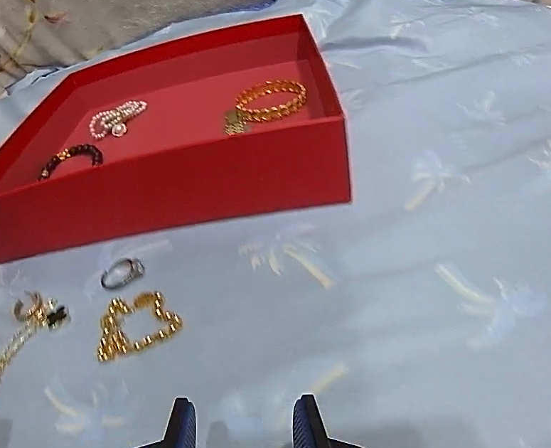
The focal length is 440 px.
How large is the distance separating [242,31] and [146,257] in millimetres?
265

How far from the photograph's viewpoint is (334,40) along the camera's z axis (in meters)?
0.41

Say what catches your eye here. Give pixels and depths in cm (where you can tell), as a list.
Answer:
- gold chain bracelet [137, 326]
- red tray [169, 203]: 22.8 cm
- silver ring [122, 272]

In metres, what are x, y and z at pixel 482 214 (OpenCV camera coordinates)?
(0.105, -0.008, 0.207)

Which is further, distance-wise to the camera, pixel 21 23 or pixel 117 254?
pixel 21 23

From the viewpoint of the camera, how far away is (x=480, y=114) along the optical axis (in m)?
0.29

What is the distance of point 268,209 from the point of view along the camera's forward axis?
232mm

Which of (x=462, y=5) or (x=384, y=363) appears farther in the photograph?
(x=462, y=5)

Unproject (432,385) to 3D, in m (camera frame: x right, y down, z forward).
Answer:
(0.057, 0.055, 0.143)

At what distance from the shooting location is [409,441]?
128mm

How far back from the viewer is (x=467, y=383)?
0.459 ft

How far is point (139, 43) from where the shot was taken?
1.808 ft

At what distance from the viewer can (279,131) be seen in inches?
8.01

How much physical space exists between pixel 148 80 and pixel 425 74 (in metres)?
0.26

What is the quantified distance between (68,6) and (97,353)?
56.2 cm

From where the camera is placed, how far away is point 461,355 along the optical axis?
15.0cm

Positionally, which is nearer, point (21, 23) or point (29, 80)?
point (21, 23)

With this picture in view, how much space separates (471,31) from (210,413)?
409 mm
